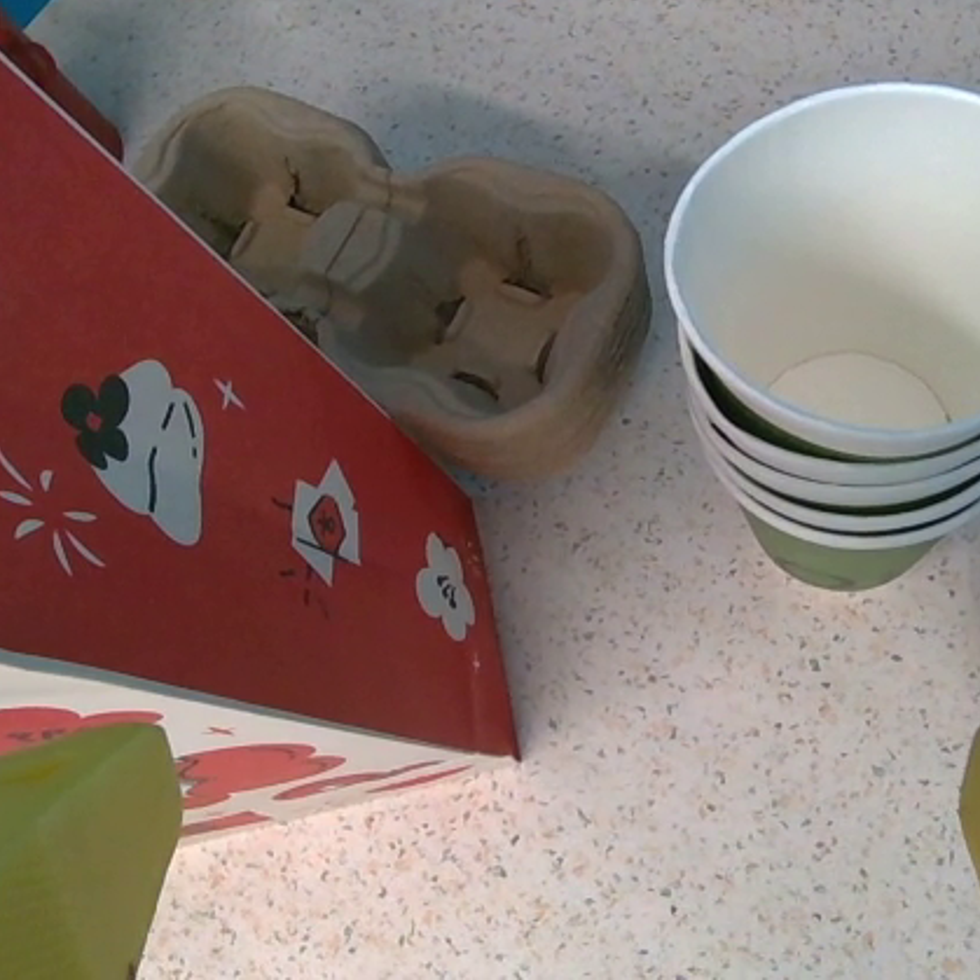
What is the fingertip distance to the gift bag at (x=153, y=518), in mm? 107 mm
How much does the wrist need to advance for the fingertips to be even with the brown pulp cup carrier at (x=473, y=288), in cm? 28.3 cm
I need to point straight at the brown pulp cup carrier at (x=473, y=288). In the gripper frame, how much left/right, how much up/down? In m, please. Left: 0.034 m / down: 0.039 m
